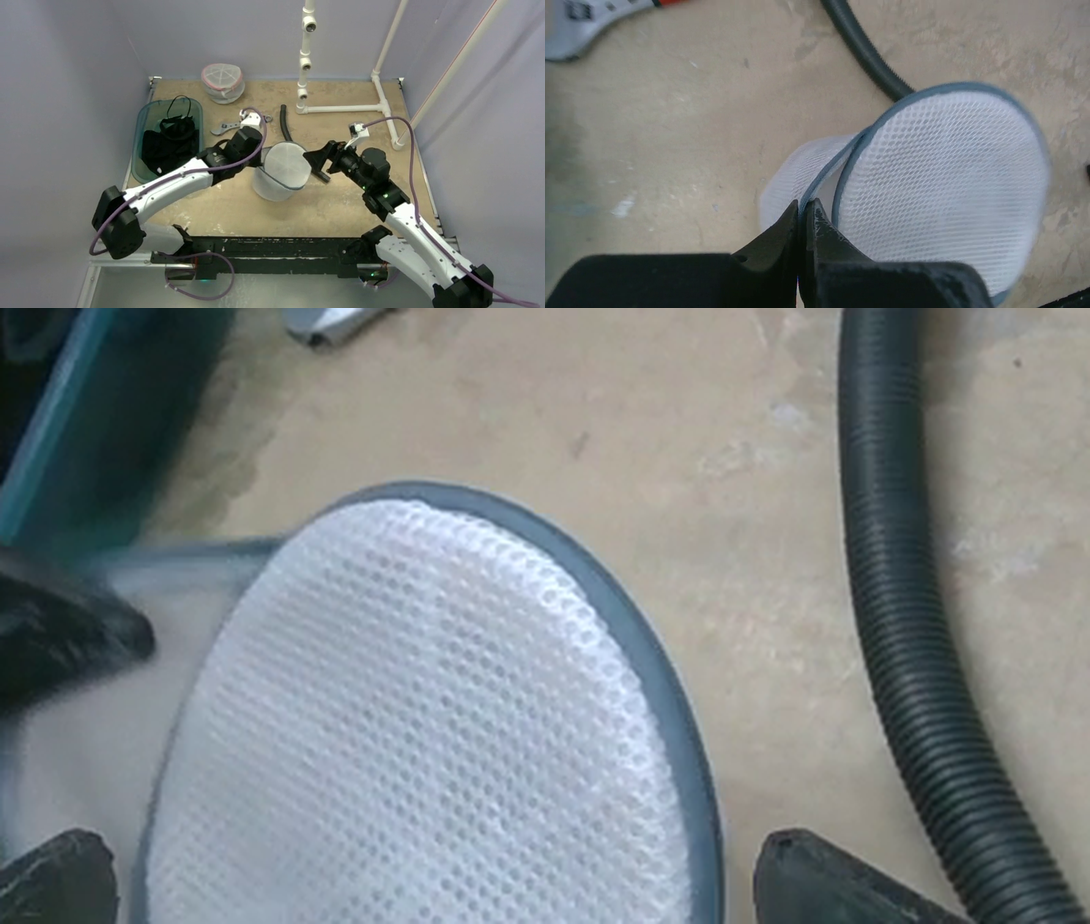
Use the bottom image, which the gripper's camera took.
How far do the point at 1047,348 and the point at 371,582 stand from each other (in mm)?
237

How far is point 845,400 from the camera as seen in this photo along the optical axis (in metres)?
0.377

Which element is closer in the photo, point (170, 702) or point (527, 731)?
point (527, 731)

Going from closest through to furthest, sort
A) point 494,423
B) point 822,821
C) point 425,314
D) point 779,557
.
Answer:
1. point 822,821
2. point 779,557
3. point 494,423
4. point 425,314

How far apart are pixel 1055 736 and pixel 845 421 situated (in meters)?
0.113

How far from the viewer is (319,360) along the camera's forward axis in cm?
55.3

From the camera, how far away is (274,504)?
52.8cm

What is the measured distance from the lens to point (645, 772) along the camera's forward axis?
0.685 ft

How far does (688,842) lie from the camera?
0.674 feet

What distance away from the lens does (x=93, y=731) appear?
286 mm

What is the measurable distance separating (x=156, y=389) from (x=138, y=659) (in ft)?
1.031

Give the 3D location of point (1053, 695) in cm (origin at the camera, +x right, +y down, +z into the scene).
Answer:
(13.6, 2.2, 33.2)

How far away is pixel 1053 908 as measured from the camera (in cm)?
28.4

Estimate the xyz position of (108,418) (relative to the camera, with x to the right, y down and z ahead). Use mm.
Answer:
(-198, -88, 531)

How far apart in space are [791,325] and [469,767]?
0.254 m

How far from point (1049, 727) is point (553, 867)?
0.568 ft

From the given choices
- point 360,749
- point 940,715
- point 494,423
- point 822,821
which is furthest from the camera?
point 494,423

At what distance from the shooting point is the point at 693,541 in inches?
16.15

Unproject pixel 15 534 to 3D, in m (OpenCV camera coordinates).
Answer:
(-0.219, -0.034, 0.479)

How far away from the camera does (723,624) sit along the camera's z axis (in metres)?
0.390

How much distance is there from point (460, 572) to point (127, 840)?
0.374 feet

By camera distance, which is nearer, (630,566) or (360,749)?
(360,749)

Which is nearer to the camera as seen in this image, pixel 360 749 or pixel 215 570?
pixel 360 749
